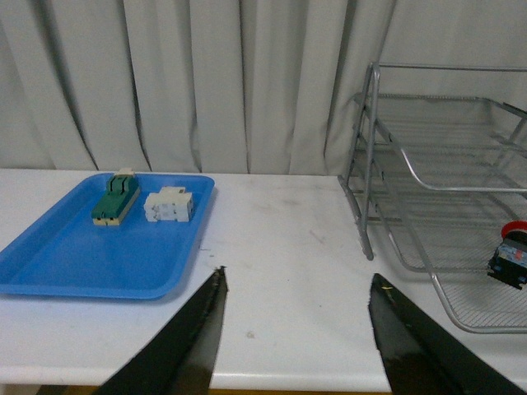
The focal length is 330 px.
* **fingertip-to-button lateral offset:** Right by 0.244 m
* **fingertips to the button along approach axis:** 0.182 m
